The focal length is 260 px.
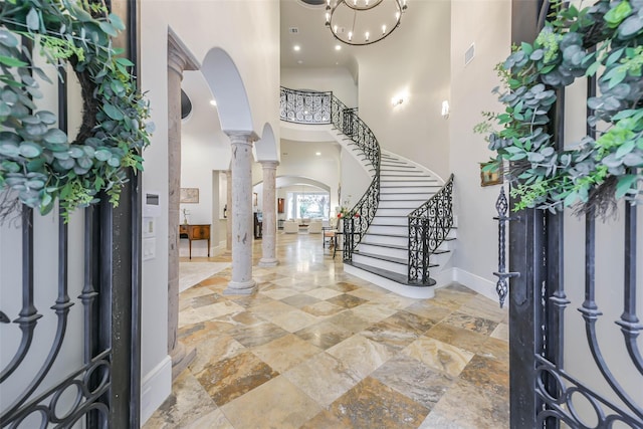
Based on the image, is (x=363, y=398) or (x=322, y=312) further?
(x=322, y=312)

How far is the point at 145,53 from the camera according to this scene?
1414mm

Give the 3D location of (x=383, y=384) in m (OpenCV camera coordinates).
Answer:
(0.41, 1.13, 1.73)

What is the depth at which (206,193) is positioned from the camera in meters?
7.08

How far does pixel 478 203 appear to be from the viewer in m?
3.68

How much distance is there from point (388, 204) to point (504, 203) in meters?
4.55

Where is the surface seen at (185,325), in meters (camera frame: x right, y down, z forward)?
(-1.38, 1.12, 2.63)

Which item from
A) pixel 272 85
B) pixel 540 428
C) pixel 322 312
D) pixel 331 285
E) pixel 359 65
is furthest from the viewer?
pixel 359 65

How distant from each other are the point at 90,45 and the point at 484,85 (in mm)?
4124

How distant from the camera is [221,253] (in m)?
7.37

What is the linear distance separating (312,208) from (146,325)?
59.0ft

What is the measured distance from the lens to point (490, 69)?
333 cm

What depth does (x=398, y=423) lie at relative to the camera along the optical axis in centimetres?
141

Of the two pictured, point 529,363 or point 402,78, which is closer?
point 529,363

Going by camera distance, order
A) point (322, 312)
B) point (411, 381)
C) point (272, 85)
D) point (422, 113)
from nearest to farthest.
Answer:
point (411, 381)
point (322, 312)
point (272, 85)
point (422, 113)

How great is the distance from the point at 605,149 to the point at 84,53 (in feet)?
5.18

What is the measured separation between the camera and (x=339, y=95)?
9.99 m

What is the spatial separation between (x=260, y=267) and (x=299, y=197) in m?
14.0

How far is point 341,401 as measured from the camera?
5.16 ft

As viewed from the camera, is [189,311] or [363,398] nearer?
[363,398]

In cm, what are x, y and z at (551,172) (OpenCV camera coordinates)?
(78, -14, 88)

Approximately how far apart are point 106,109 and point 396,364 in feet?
7.37

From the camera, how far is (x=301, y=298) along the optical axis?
3.46 meters
